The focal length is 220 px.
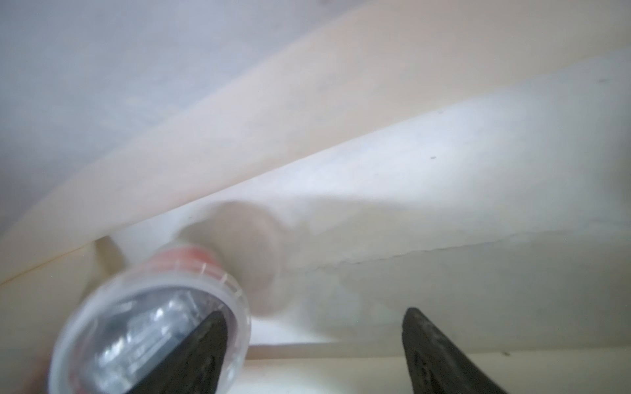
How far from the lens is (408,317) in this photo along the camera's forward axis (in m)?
0.090

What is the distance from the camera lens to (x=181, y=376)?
65 mm

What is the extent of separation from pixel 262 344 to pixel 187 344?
0.266 feet

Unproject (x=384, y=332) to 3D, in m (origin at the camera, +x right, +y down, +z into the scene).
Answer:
(0.037, 0.067, 0.116)

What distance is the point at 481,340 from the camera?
10.0cm

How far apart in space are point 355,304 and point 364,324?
10 millimetres

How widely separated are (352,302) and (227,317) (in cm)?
6.6

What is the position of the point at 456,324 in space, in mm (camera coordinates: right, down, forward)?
(68, 57, 105)

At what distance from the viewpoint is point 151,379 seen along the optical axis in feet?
0.199

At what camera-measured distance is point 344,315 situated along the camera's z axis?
4.95 inches

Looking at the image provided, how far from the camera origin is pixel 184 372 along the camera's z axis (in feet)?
0.217

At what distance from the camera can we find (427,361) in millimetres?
76

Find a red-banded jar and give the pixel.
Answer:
(150, 334)

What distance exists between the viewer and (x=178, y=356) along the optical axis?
6.8 cm
